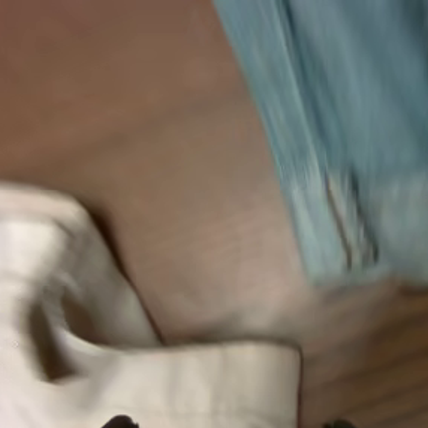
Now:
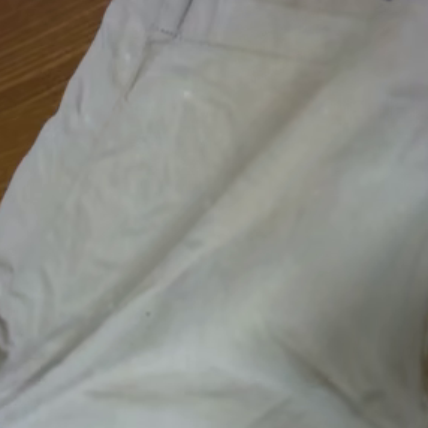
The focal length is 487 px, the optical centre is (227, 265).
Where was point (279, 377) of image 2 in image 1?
out of view
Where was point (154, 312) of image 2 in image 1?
out of view
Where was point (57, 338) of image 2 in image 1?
out of view
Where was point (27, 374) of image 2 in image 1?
out of view
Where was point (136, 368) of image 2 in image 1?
out of view
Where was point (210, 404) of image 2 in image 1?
out of view
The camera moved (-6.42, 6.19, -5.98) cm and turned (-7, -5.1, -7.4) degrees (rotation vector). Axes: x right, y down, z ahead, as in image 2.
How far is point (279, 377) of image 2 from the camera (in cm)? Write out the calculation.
Match in image 1: out of view, so can't triangulate
Depth by eye ~ 26.7 cm
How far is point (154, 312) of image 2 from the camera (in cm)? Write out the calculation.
Match in image 1: out of view, so can't triangulate
Depth by eye ~ 28.8 cm
